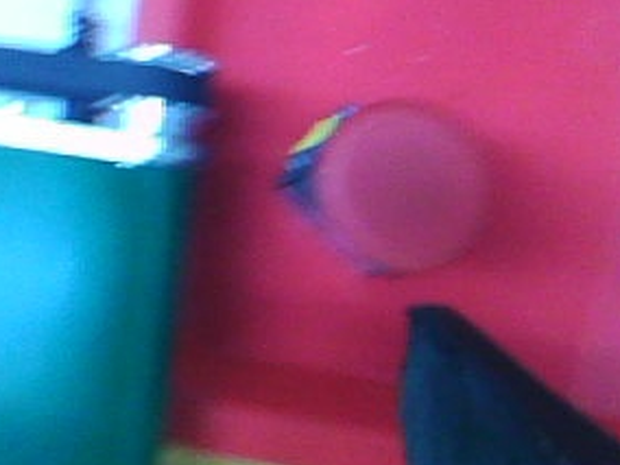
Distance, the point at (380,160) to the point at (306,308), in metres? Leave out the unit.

0.084

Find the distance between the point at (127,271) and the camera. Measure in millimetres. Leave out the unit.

232

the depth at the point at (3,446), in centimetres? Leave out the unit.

23.0

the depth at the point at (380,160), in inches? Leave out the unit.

9.2

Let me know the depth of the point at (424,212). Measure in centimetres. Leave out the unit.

23.5

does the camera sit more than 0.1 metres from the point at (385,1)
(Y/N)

Y.

